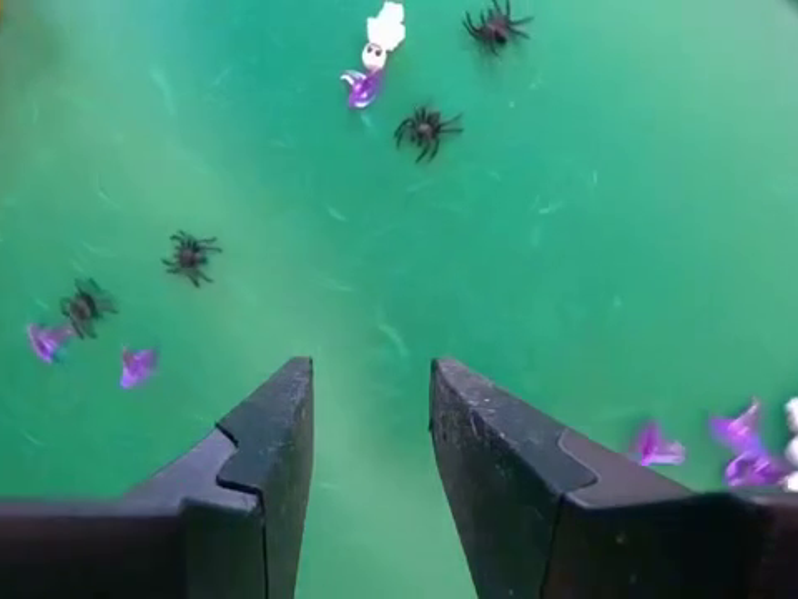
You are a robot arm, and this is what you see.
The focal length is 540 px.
Would the gripper have to move left or right to meet the black spider seen at 193,248?
(1) left
(2) right
=> 1
With 100 millimetres more along my pointing direction, would I still be short of the black spider seen at 193,248?
(1) No
(2) Yes
=> 2
